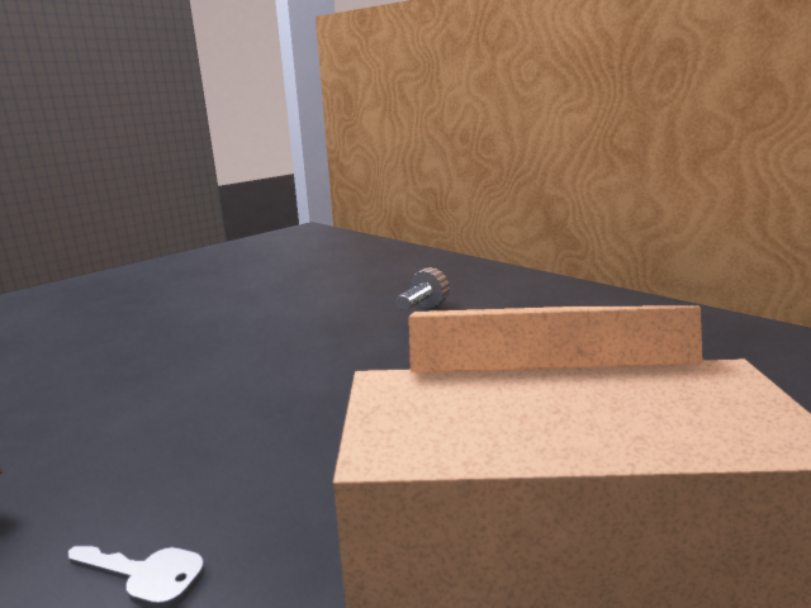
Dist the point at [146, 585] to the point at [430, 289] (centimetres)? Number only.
27.2
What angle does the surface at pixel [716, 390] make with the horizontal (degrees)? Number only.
0
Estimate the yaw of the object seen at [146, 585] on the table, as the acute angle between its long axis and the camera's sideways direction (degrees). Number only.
18
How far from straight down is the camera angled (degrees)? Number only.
69
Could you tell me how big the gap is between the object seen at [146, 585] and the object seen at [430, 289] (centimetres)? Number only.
22.7
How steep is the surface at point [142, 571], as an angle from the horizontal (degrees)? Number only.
3
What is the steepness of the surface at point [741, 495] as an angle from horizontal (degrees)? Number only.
90
